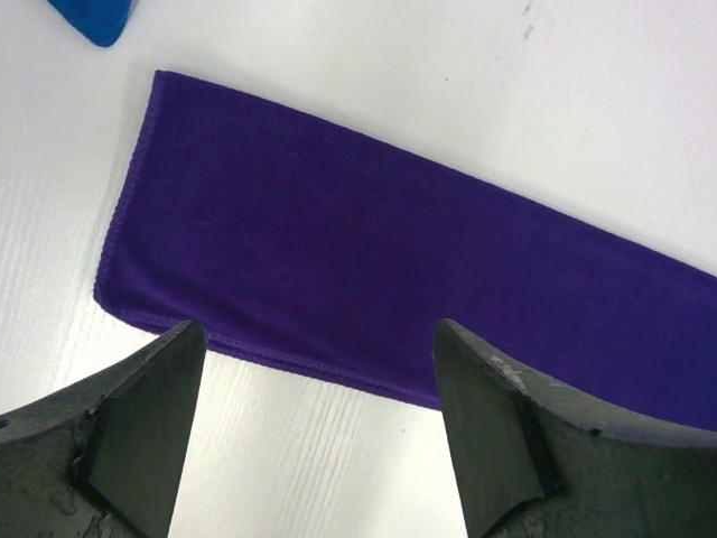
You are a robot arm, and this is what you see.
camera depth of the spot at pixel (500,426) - 3.7 in
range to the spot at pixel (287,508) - 11.9 in
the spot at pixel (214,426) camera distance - 11.2 in
